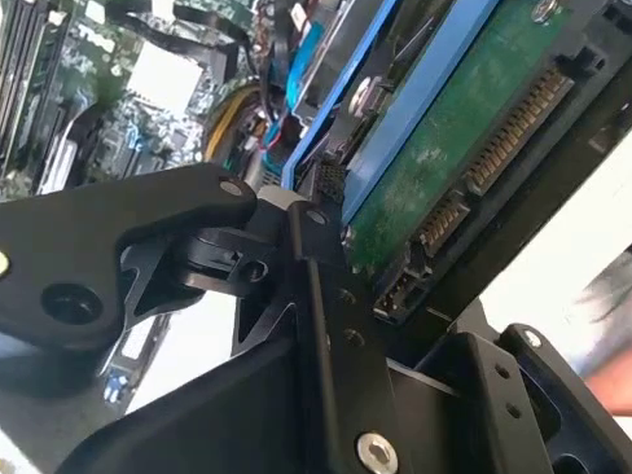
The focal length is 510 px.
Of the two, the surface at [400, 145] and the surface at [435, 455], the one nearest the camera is the surface at [435, 455].
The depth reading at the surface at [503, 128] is 94 mm.
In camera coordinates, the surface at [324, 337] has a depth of 80 mm.
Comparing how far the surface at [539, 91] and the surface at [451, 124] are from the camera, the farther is the surface at [451, 124].
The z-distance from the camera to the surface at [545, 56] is 87 mm.
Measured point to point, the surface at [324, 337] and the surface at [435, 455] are 25 mm apart.
